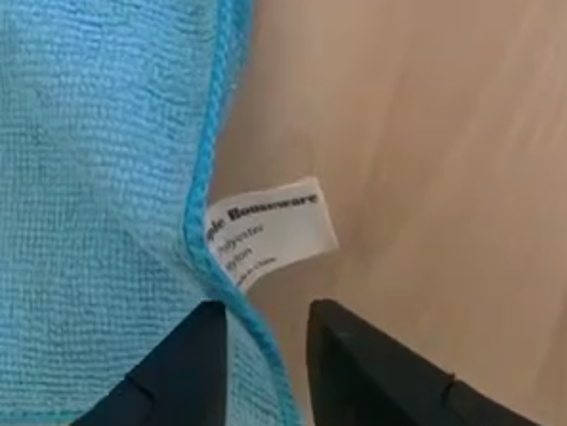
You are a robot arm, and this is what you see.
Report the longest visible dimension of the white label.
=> 2.8 centimetres.
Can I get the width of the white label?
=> 1.8 centimetres.
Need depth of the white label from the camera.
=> 13.5 centimetres.
